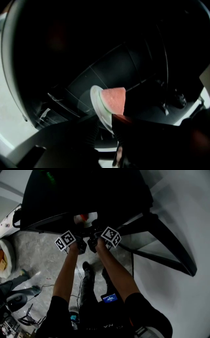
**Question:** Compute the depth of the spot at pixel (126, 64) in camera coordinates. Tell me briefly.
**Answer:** Its depth is about 284 mm.

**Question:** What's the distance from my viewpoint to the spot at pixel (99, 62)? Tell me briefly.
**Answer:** 279 mm, roughly.

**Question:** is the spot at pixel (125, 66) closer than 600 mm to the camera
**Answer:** Yep.

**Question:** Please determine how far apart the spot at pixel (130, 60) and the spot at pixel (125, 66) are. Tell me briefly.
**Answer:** approx 38 mm

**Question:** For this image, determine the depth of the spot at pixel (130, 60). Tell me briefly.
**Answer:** Roughly 272 mm.

